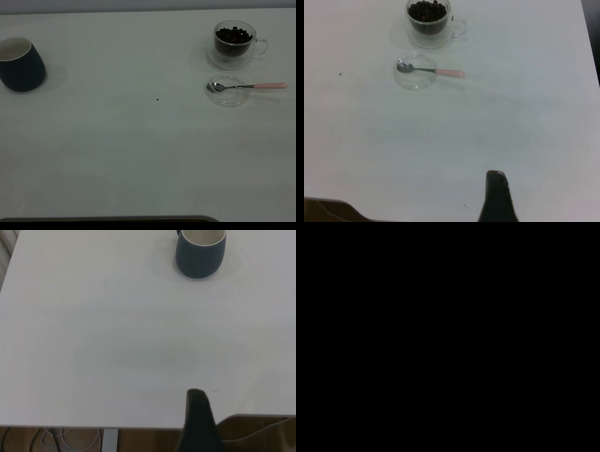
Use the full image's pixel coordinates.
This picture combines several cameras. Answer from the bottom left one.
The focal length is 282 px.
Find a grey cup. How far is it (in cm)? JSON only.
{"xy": [201, 253], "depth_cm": 48.5}
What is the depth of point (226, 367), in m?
0.461
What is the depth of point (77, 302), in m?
0.525
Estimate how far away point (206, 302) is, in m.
0.514
